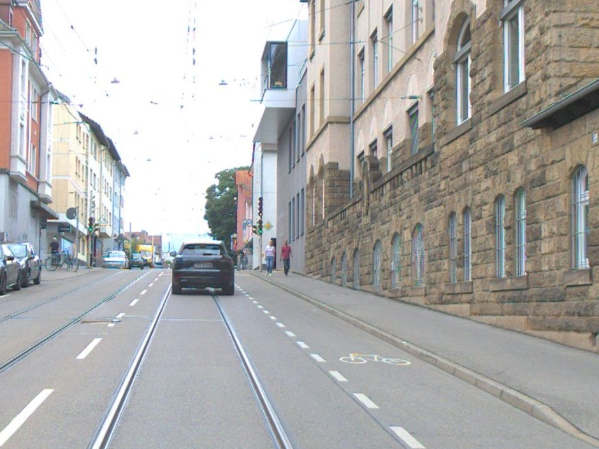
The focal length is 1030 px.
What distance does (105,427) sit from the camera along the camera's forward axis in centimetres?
861

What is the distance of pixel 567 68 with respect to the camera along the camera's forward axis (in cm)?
1687

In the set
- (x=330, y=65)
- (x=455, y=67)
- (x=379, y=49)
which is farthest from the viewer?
(x=330, y=65)

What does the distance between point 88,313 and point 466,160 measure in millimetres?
8737

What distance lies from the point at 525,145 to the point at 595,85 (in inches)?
158

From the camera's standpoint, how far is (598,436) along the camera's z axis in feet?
30.2

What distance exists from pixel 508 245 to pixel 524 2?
4218mm

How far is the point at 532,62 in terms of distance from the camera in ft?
58.9

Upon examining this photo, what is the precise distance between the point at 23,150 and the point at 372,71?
2194 centimetres

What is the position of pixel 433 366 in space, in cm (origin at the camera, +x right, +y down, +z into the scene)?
(180, 183, 1409)

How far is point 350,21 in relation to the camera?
43664 mm

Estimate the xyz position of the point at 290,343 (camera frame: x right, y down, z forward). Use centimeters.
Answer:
(-15, 183, 1658)

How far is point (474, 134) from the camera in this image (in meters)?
21.2

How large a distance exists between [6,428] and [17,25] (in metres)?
49.9

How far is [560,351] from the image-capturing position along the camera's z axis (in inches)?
590

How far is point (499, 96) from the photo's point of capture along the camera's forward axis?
20.0 metres

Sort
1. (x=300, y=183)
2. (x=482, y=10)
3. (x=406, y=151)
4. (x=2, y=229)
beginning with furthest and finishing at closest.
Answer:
(x=300, y=183), (x=2, y=229), (x=406, y=151), (x=482, y=10)

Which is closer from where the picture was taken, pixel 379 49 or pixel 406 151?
pixel 406 151

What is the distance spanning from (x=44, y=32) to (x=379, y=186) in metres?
36.0

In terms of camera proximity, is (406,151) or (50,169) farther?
(50,169)

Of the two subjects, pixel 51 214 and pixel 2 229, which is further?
pixel 51 214

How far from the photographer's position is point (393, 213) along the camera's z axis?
29.6 meters

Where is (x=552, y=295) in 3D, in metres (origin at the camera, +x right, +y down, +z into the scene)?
(4.02, 1.09, 16.77)
